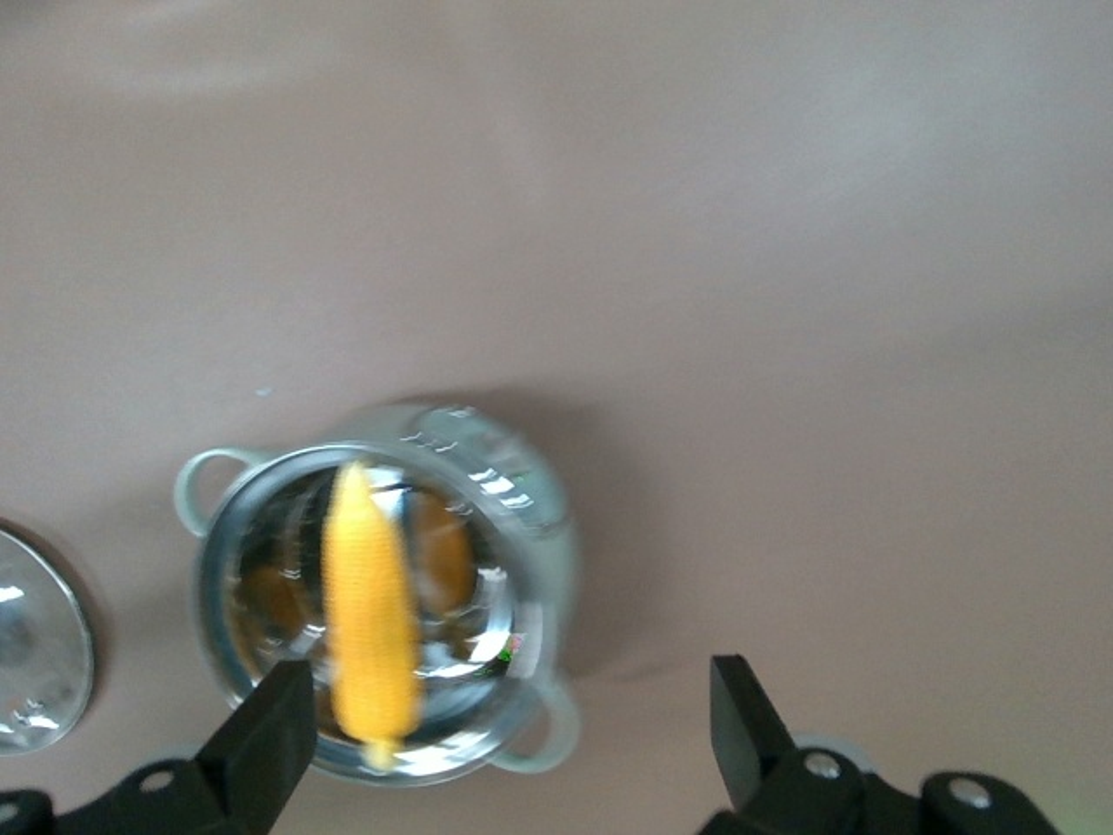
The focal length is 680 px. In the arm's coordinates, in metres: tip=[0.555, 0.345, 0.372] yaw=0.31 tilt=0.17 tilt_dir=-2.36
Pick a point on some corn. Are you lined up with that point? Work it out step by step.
Corn: at (369, 601)
Where the gripper would land: (612, 407)
Error right in the picture ≈ -0.142 m
Error up in the picture ≈ -0.099 m
Picture right, in the arm's axes = (cos(yaw), sin(yaw)) = (cos(0.31), sin(0.31)) = (0.952, 0.305)
Picture up, in the arm's axes = (-sin(yaw), cos(yaw)) = (-0.305, 0.952)
Move = error right × picture right + error up × picture up = -0.142 × (0.952, 0.305) + (-0.099) × (-0.305, 0.952) = (-0.105, -0.138) m
New position = tip + move = (0.555, 0.345) + (-0.105, -0.138) = (0.450, 0.207) m
Length of the move = √((-0.105)² + (-0.138)²) = 0.173 m
Lined up (within 0.02 m)? 0.173 ≥ 0.02, so no
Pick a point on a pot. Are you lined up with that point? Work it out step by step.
Pot: at (538, 550)
Where the gripper would land: (612, 407)
Error right in the picture ≈ -0.041 m
Error up in the picture ≈ -0.077 m
Picture right, in the arm's axes = (cos(yaw), sin(yaw)) = (cos(0.31), sin(0.31)) = (0.952, 0.305)
Picture up, in the arm's axes = (-sin(yaw), cos(yaw)) = (-0.305, 0.952)
Move = error right × picture right + error up × picture up = -0.041 × (0.952, 0.305) + (-0.077) × (-0.305, 0.952) = (-0.016, -0.086) m
New position = tip + move = (0.555, 0.345) + (-0.016, -0.086) = (0.539, 0.259) m
Length of the move = √((-0.016)² + (-0.086)²) = 0.087 m
Lined up (within 0.02 m)? 0.087 ≥ 0.02, so no
